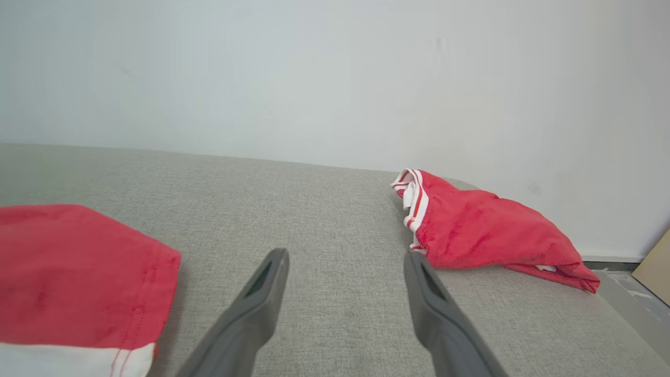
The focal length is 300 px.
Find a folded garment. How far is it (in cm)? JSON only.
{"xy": [482, 230], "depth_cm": 27.7}
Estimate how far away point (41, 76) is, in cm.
48.0
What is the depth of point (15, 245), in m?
0.150
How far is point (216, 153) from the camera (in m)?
0.588
